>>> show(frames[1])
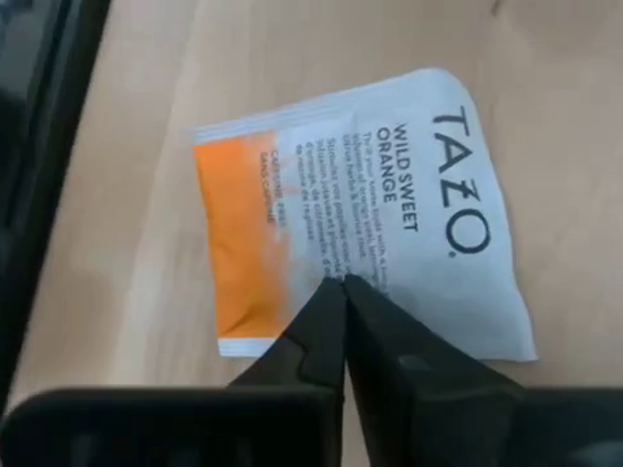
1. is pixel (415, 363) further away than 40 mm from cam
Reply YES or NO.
YES
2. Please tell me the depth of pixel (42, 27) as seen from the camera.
105 mm
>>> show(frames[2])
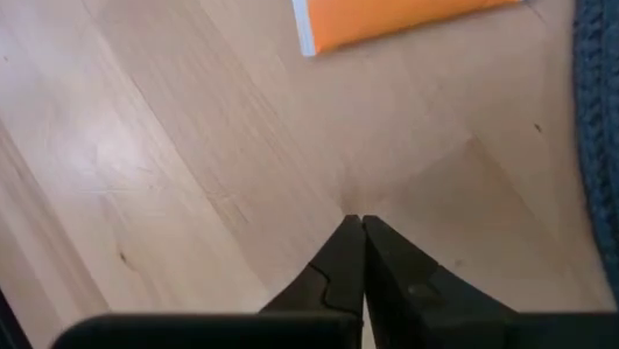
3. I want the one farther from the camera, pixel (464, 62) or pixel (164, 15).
Pixel (164, 15)
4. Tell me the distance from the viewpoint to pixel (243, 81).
134 mm
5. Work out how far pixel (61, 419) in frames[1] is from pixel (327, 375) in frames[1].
36 mm
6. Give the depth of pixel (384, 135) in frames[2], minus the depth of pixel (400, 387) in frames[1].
50 mm
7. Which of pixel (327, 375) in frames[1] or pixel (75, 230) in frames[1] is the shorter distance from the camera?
Pixel (327, 375) in frames[1]
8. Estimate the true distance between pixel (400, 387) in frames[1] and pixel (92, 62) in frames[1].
102 mm
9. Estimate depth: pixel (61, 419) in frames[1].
34 mm
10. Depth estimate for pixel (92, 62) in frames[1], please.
102 mm
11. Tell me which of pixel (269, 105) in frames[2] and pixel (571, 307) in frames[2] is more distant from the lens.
Pixel (269, 105) in frames[2]
